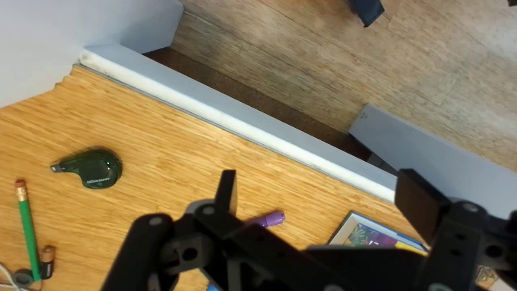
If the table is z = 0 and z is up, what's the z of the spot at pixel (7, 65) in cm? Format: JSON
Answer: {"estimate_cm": 10.2}
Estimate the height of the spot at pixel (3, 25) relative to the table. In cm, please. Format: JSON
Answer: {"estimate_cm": 12.2}
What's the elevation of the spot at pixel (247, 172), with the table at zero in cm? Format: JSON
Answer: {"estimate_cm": 0.0}
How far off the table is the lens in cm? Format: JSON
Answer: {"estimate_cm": 36.7}
